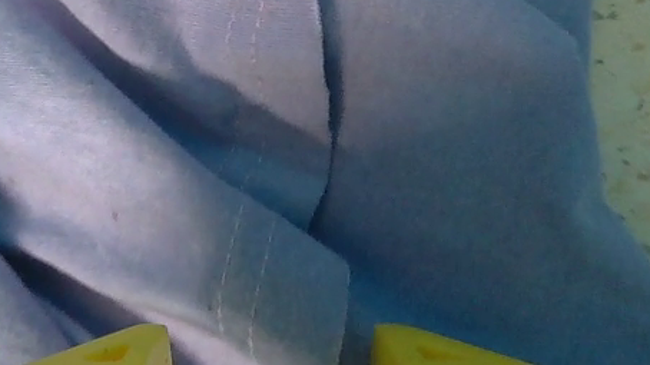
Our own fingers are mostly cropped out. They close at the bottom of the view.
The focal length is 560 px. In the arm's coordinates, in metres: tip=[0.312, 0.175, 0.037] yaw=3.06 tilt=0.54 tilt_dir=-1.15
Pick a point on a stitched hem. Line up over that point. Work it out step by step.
Stitched hem: at (259, 282)
Where the gripper would land: (276, 343)
Offset right in the picture ≈ -0.004 m
Offset up in the picture ≈ 0.011 m
Picture right, in the arm's axes = (cos(yaw), sin(yaw)) = (cos(3.06), sin(3.06)) = (-0.997, 0.082)
Picture up, in the arm's axes = (-sin(yaw), cos(yaw)) = (-0.082, -0.997)
Move = offset right × picture right + offset up × picture up = -0.004 × (-0.997, 0.082) + 0.011 × (-0.082, -0.997) = (0.003, -0.011) m
New position = tip + move = (0.312, 0.175) + (0.003, -0.011) = (0.315, 0.164) m
Distance to move = √(0.003² + (-0.011)²) = 0.011 m
Lined up before the move (within 0.02 m)? 0.011 < 0.02, so yes
